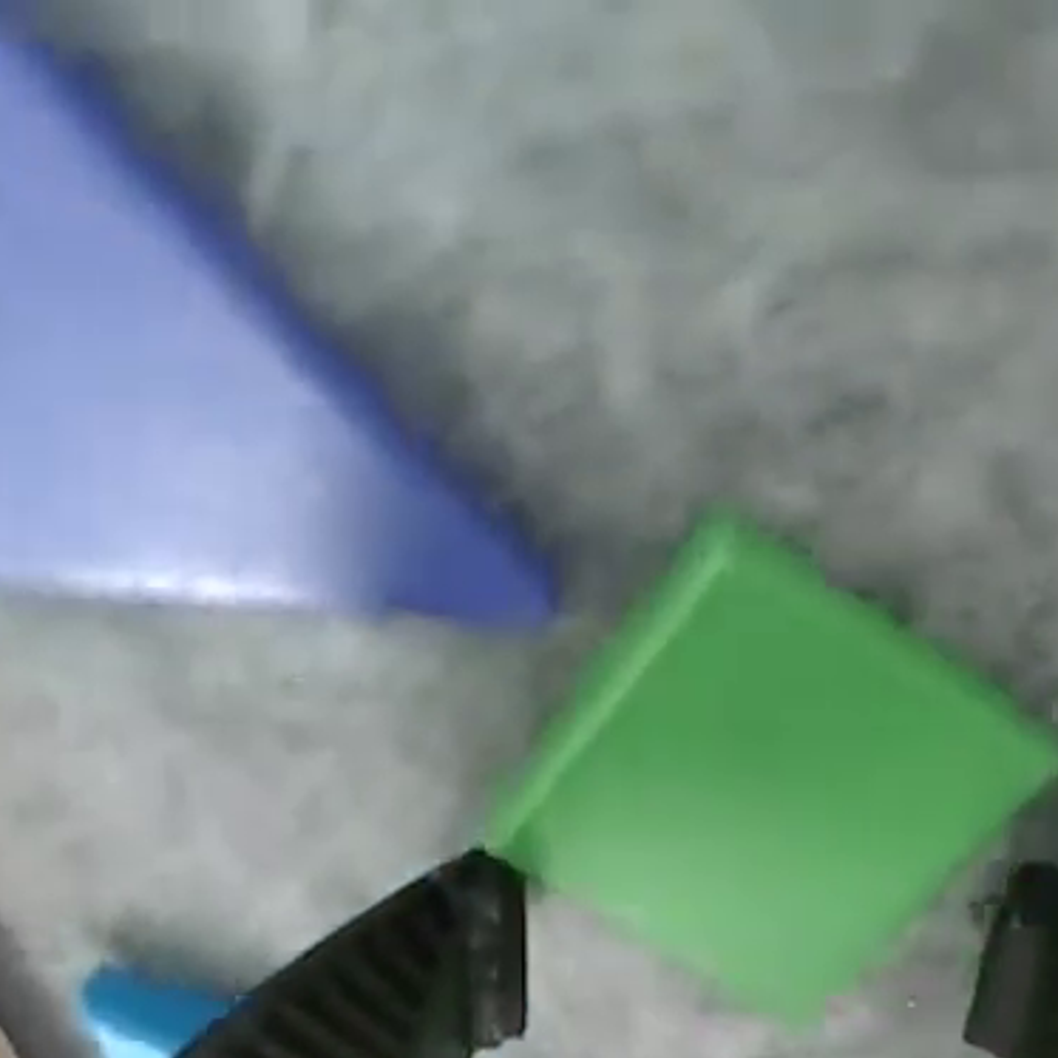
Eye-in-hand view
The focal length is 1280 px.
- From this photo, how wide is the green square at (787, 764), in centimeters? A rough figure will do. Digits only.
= 4
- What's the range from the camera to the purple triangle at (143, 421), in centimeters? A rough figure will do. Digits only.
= 9
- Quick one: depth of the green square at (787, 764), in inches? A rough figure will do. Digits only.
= 4
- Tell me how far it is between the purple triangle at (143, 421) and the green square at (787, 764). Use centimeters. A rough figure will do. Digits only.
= 6
